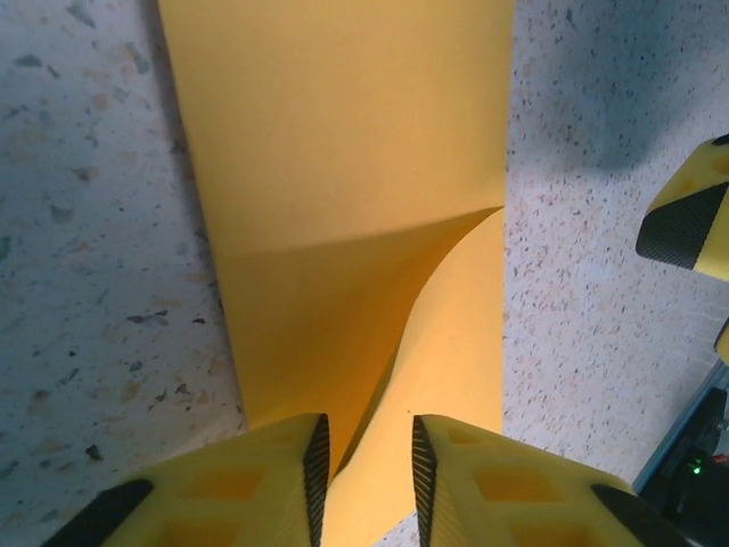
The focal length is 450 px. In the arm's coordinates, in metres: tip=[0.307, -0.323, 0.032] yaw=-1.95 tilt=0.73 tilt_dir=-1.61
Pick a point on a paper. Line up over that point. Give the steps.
Paper: pixel (345, 122)
Spot straight below the gripper: (318, 398)
Offset right in the picture ~ 0.009 m
Offset up in the picture ~ 0.064 m
Picture right, in the arm's axes = (cos(yaw), sin(yaw)) = (cos(-1.95), sin(-1.95)) = (-0.370, -0.929)
Picture up, in the arm's axes = (-sin(yaw), cos(yaw)) = (0.929, -0.370)
Move = offset right * picture right + offset up * picture up = 0.009 * (-0.370, -0.929) + 0.064 * (0.929, -0.370) = (0.056, -0.032) m
Target = tip + move = (0.307, -0.323) + (0.056, -0.032) = (0.363, -0.355) m
Length of the move = sqrt(0.056**2 + (-0.032)**2) = 0.064 m
Lined up before the move (within 0.02 m)? 0.064 >= 0.02, so no
